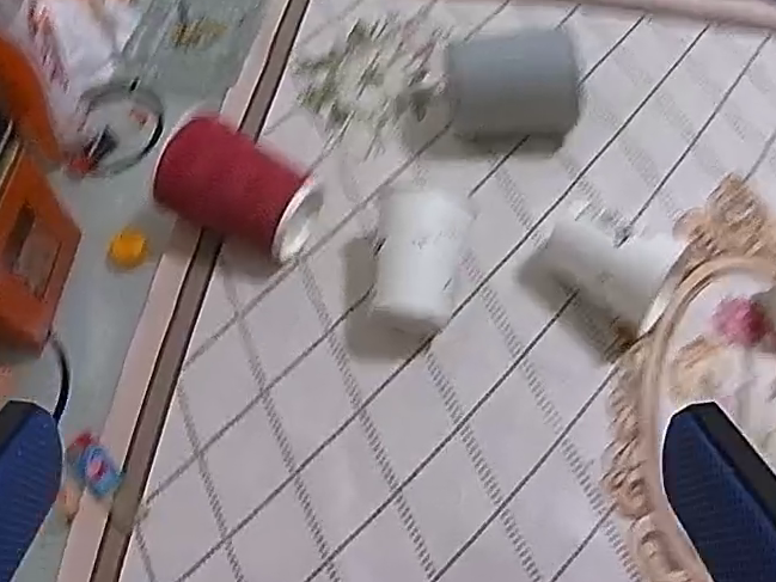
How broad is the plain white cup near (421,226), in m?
0.055 m
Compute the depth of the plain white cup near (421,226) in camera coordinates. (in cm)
50.0 cm
